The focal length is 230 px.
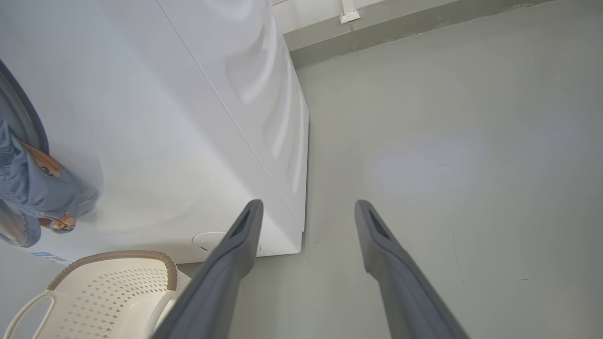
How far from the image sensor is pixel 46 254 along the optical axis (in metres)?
0.422

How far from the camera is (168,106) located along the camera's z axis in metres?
0.163

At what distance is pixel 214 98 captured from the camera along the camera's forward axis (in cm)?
20.6

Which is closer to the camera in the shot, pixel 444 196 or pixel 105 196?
pixel 105 196

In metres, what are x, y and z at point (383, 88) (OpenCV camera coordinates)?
(0.209, -0.203, 0.584)

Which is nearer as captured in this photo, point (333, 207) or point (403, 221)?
point (403, 221)

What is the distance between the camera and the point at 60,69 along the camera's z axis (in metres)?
0.144

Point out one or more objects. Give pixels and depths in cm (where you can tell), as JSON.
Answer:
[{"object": "hanging garment", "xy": [33, 193]}, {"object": "washing machine", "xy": [188, 118], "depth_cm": 17.4}]

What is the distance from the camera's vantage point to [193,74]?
0.606 feet

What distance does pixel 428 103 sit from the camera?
19.69 inches

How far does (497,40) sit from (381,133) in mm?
415

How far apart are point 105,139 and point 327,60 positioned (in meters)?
0.727

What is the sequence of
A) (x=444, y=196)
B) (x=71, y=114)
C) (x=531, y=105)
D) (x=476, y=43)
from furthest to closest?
(x=476, y=43), (x=531, y=105), (x=444, y=196), (x=71, y=114)

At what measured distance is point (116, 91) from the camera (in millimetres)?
156

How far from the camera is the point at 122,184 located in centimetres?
23.7

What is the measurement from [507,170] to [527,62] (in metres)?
0.313

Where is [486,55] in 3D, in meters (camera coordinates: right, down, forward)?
(0.444, -0.271, 0.534)

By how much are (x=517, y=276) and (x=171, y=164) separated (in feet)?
1.380
